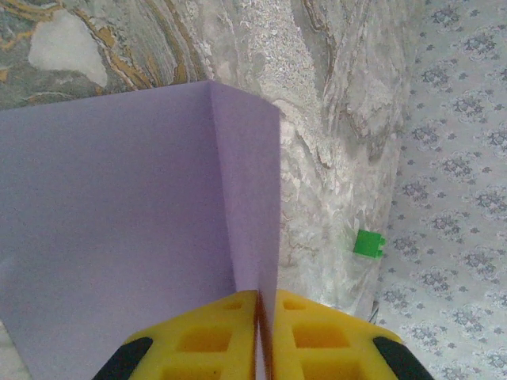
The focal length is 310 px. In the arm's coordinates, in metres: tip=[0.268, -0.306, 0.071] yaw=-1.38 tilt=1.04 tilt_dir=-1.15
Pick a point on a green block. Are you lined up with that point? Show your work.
Green block: pixel (368, 243)
Spot straight below the gripper: (144, 263)
Error right in the image ≈ 0.315 m
Error up in the image ≈ -0.107 m, ignoring height (the point only appears above the landing spot because of the viewpoint)
Image right, in the arm's axes = (cos(yaw), sin(yaw)) = (cos(-1.38), sin(-1.38)) = (0.190, -0.982)
Image up, in the arm's axes = (-sin(yaw), cos(yaw)) = (0.982, 0.190)
Move = error right * image right + error up * image up = 0.315 * (0.190, -0.982) + (-0.107) * (0.982, 0.190) = (-0.045, -0.330) m
Goal = tip + move = (0.268, -0.306) + (-0.045, -0.330) = (0.223, -0.636) m
Distance to move = sqrt((-0.045)^2 + (-0.330)^2) = 0.333 m
Lined up (within 0.02 m)? 0.333 >= 0.02, so no
